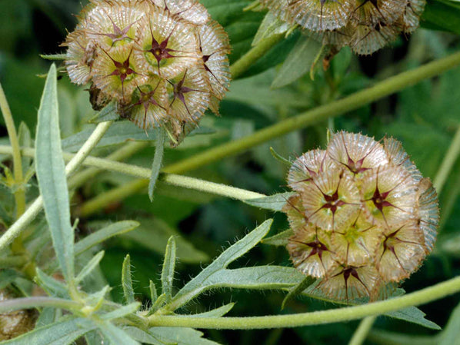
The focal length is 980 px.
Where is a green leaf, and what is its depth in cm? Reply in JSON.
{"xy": [55, 177], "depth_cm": 13.6}
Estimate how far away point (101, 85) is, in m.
0.143
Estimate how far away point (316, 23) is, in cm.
15.1
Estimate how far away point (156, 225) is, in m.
0.213
